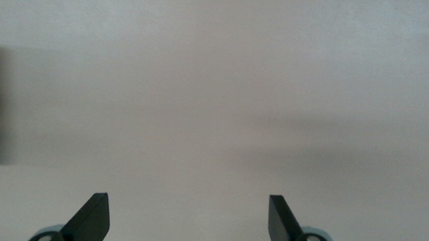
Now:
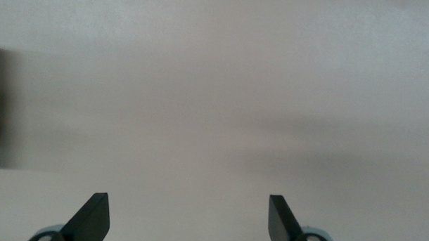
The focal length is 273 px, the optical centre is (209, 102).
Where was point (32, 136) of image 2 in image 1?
[24, 131]
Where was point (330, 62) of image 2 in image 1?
[315, 51]
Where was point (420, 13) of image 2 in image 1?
[402, 2]
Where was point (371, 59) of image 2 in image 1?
[355, 48]
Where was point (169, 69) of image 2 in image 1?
[157, 62]
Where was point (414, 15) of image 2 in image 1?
[396, 3]
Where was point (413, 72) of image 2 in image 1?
[396, 59]
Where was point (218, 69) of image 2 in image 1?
[205, 61]
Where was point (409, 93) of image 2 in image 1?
[393, 81]
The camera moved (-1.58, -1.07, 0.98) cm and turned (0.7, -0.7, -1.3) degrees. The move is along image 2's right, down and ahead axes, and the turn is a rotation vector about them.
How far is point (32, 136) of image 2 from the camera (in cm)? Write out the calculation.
Same point in image 1: (24, 131)
Lens distortion: small
Corrected for the turn = (24, 131) rotated by (-0.7, 0.7, 1.3) degrees = (28, 130)
Disparity in y = 130 - 136 = -6 px, too small to triangulate
Depth ~ 56.4 cm
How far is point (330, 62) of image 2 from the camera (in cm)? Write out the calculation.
Same point in image 1: (315, 51)
Lens distortion: small
Corrected for the turn = (315, 51) rotated by (-0.7, 0.7, 1.3) degrees = (320, 57)
Disparity in x = 320 - 330 = -10 px
Pixels from centre = 320 - 209 = 111 px
Depth = (focal length * move right - pixels from centre * move ahead) / disparity = (273 * (-1.58) - 111 * 0.98) / (-10) = (-431.34 - 108.78) / (-10) = -540.12 / (-10) = 54.0 cm
